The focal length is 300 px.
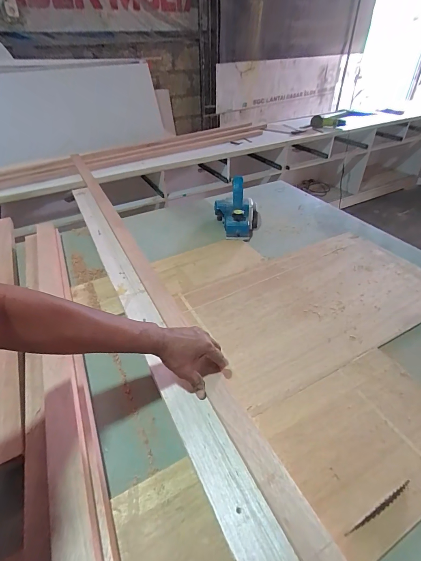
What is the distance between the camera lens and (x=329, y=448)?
0.483m

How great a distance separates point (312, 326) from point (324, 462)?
0.293m

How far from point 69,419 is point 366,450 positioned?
1.576ft

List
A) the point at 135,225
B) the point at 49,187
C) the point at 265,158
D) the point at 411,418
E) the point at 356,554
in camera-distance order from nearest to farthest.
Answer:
the point at 356,554, the point at 411,418, the point at 135,225, the point at 49,187, the point at 265,158

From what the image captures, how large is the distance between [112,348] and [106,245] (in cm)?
59.0

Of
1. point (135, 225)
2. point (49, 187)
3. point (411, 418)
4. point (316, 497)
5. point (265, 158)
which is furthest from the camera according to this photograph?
point (265, 158)

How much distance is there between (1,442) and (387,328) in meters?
0.789

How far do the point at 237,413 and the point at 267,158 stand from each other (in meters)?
2.482

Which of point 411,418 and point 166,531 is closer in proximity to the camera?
point 166,531

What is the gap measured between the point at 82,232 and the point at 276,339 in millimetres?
815

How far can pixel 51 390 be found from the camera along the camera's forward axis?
1.697 ft

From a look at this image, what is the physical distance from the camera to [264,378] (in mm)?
586

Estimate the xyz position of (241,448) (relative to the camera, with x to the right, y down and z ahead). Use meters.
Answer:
(0.048, 0.262, 0.460)

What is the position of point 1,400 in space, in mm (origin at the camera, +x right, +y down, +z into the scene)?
(-381, 218, 536)

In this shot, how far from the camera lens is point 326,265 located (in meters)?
0.878

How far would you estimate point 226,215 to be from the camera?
3.380 feet

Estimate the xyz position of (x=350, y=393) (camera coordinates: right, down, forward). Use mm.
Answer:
(265, 214, 559)

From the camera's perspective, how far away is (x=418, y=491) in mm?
437

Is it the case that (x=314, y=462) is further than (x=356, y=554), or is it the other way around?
(x=314, y=462)

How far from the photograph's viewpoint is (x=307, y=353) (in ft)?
2.069

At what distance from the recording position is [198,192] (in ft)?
7.310

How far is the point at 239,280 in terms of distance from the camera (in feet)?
2.703

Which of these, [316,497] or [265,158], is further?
[265,158]
